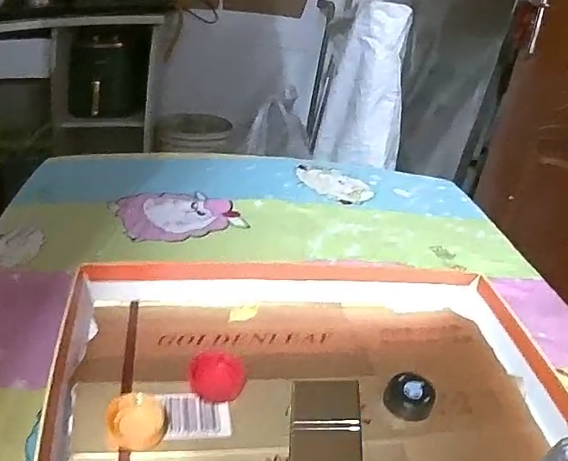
less depth (the point at (x=493, y=15) vs the point at (x=208, y=449))	point at (x=208, y=449)
the point at (x=338, y=114) depth from viewpoint (millimeters)	1529
camera proximity the point at (x=136, y=445) vs the point at (x=383, y=402)	point at (x=136, y=445)
distance camera to the point at (x=415, y=448) (millimeters)	257
the point at (x=249, y=423) distance from viewpoint (millimeters)	257
real distance the point at (x=338, y=114) to the point at (x=493, y=15) (millimeters)	574
